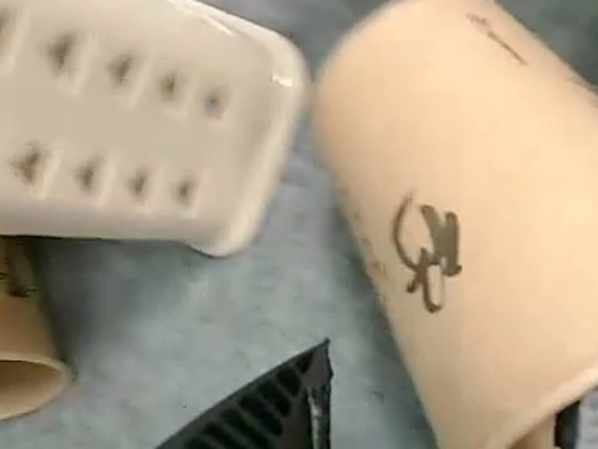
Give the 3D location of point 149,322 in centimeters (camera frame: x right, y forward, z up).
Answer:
(-4.9, 25.0, -3.3)

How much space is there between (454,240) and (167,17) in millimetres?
100

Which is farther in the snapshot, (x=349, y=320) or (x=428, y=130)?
(x=349, y=320)

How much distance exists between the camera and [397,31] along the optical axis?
5.98 inches

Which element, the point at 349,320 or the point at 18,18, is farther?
the point at 349,320

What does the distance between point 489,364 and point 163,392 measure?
0.153 meters

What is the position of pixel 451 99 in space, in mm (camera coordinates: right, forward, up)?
(28, 136, 23)

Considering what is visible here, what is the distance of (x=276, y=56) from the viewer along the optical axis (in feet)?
0.722

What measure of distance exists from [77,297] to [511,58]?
0.187 meters

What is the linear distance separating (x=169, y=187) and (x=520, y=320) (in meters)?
0.120

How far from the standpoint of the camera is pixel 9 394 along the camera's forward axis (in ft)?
0.954

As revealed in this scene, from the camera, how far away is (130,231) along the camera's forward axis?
207mm

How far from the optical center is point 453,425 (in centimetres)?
12.1

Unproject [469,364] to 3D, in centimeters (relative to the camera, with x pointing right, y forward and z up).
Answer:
(2.8, 11.9, -2.3)

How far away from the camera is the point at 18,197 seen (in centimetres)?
17.5

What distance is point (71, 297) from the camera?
27.4cm

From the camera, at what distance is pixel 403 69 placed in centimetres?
14.6

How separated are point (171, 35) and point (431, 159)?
84 mm

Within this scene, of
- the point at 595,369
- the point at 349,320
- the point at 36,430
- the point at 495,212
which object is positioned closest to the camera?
the point at 595,369

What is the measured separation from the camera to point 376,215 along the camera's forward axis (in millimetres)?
145

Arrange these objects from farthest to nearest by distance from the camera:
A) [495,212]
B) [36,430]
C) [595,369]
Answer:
[36,430], [495,212], [595,369]

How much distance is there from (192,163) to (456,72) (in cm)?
9.2
